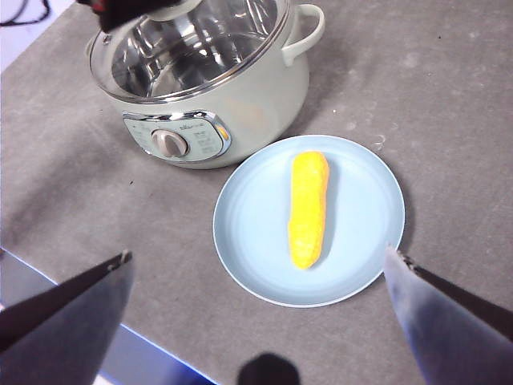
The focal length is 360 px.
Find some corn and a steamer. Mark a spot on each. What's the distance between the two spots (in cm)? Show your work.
Corn: at (309, 208), depth ~ 36.7 cm
Steamer: at (256, 96), depth ~ 38.2 cm
Difference across the image ~ 12.9 cm
Depth difference = 38.2 - 36.7 = 1.5 cm
Straight-line distance = sqrt(difference across the image**2 + depth difference**2) = sqrt(12.9**2 + 1.5**2) = 13.0 cm
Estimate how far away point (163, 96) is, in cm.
35.9
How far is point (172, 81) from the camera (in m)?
0.511
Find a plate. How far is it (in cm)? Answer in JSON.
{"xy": [361, 208], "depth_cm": 38.6}
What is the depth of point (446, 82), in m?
0.450
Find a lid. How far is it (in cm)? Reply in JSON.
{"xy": [193, 41], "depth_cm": 52.1}
